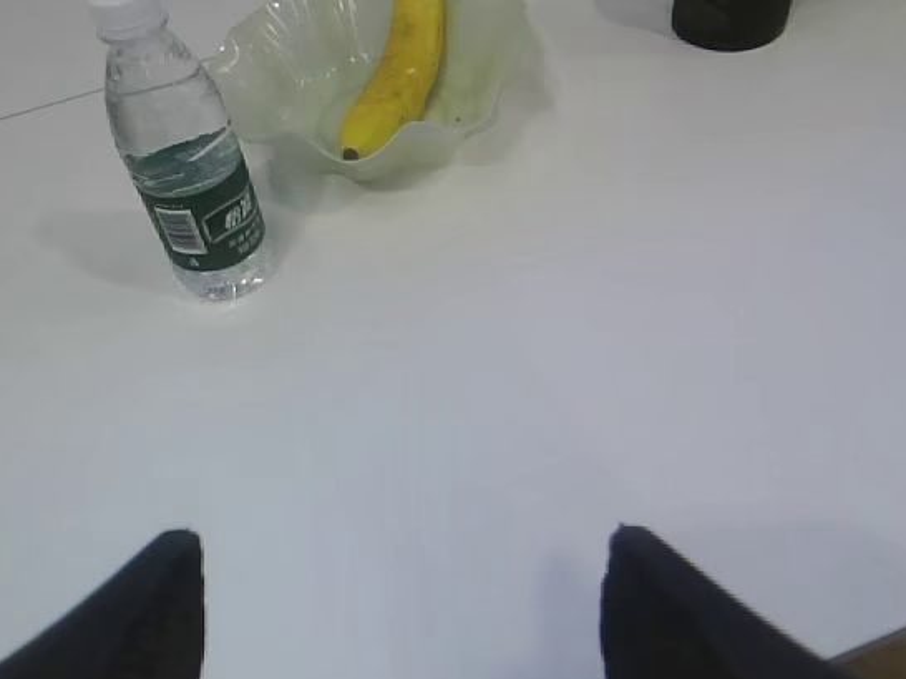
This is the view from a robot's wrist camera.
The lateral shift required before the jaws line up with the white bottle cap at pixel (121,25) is 12 centimetres left.
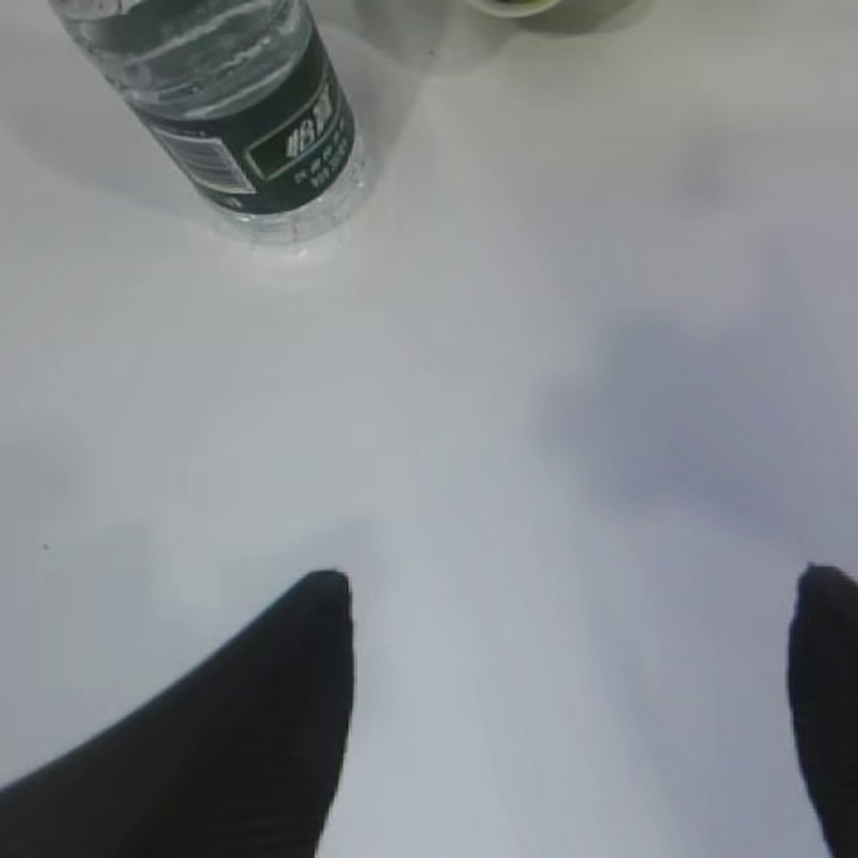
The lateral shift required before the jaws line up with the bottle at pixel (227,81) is 9 centimetres left.
